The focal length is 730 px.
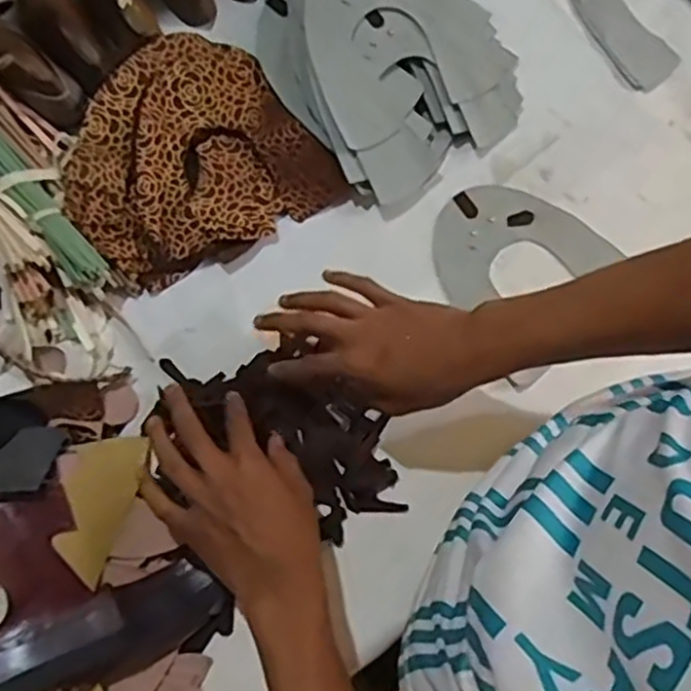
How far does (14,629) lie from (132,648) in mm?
82

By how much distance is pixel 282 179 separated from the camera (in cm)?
64.2

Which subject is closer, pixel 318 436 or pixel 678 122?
pixel 318 436

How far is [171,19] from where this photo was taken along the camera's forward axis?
0.704 meters

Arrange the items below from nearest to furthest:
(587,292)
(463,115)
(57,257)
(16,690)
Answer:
(587,292)
(16,690)
(57,257)
(463,115)

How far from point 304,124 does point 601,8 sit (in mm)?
313

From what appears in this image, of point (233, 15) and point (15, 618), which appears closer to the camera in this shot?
point (15, 618)

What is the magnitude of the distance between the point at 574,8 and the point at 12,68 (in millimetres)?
514

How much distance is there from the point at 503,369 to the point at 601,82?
1.217ft

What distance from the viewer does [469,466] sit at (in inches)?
24.21

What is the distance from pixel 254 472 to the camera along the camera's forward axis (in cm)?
49.7

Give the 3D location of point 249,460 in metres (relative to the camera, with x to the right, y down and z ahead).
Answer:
(-0.065, 0.079, 0.500)

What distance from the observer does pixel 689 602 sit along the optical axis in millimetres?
241

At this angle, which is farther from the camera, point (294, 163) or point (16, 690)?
point (294, 163)

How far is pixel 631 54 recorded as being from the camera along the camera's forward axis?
69.0 cm

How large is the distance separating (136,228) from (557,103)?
39.5 cm

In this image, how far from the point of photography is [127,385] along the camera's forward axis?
2.009 feet

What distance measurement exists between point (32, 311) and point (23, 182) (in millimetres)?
104

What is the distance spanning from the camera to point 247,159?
0.643m

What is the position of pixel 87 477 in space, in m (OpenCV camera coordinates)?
(-0.198, 0.101, 0.561)

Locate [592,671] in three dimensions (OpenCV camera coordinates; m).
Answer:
(0.094, 0.124, 0.280)

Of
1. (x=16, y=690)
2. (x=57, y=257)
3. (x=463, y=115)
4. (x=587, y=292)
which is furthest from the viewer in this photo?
(x=463, y=115)

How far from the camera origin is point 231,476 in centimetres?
49.4
